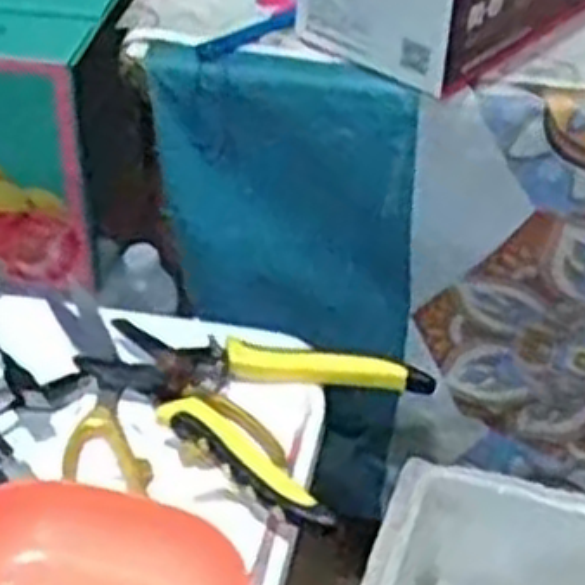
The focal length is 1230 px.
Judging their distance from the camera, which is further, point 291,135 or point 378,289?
point 378,289

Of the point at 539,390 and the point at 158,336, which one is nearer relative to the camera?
the point at 158,336

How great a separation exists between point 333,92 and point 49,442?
0.320 m

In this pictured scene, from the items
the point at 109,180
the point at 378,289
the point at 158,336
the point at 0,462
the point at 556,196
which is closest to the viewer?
the point at 0,462

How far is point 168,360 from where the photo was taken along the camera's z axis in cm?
59.4

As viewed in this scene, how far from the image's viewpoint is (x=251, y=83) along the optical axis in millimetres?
796

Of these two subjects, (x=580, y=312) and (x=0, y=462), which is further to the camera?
(x=580, y=312)

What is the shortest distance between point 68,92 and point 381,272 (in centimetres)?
27.8

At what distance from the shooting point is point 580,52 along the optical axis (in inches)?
31.13

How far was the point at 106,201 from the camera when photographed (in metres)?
1.098

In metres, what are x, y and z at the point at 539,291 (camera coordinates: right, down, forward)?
(0.171, 0.000, 0.875)

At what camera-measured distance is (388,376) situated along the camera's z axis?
599 mm

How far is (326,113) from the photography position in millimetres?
792

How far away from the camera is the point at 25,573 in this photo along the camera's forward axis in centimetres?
50.4

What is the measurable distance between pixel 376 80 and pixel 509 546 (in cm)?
45.0

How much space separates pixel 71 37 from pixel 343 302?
0.294 m

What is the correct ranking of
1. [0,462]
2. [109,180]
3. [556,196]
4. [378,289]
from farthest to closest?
[109,180] > [378,289] > [556,196] > [0,462]

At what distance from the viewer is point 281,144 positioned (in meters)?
0.816

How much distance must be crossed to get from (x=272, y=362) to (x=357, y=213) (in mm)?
272

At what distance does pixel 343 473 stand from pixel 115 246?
0.294 meters

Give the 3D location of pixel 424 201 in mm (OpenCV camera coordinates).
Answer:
(88, -61, 834)

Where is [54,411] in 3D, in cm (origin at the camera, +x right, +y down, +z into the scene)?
(-11.7, 5.8, 59.4)

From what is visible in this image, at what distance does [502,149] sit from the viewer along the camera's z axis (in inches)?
30.82
